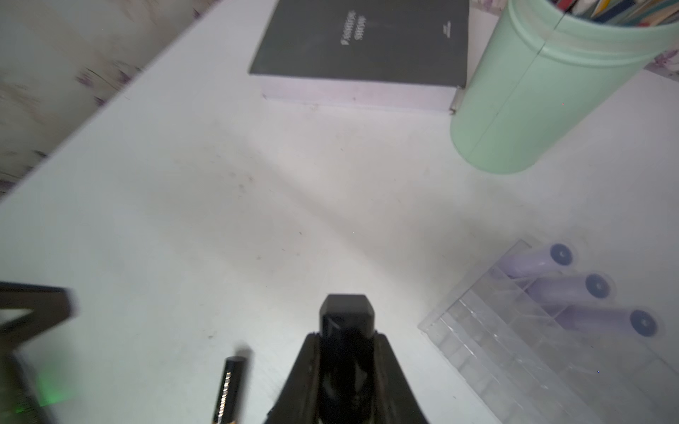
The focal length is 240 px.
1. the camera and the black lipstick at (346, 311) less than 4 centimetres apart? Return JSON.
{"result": false}
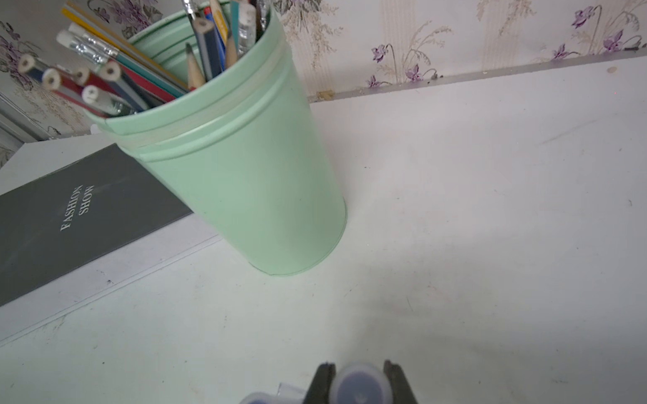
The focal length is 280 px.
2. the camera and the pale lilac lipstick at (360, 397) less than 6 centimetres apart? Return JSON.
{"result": false}
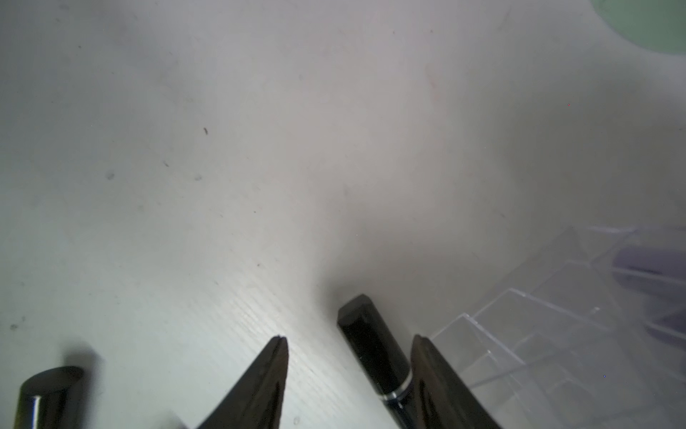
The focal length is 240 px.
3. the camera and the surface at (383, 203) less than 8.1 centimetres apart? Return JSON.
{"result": false}
